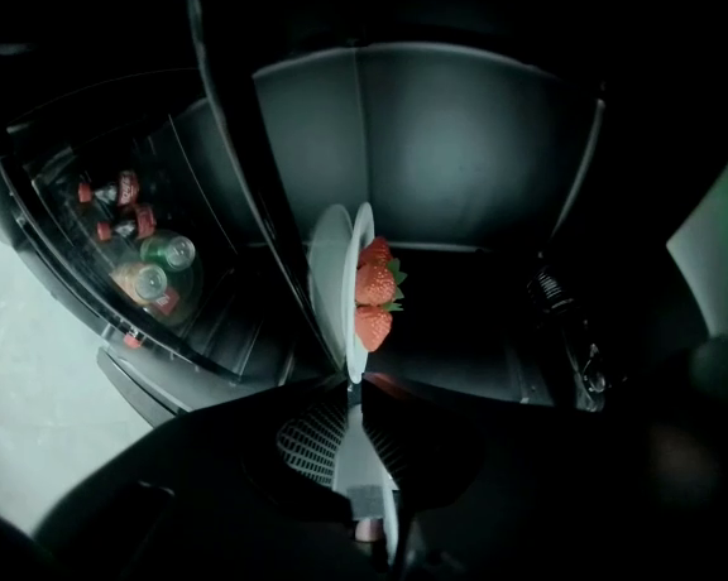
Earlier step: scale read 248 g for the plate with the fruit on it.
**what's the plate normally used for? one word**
Serving

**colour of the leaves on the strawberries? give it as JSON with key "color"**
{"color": "green"}

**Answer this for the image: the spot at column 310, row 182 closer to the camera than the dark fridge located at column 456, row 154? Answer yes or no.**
no

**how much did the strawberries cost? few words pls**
Can't tell from the photo.

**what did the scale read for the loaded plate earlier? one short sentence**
The scale read 248 g.

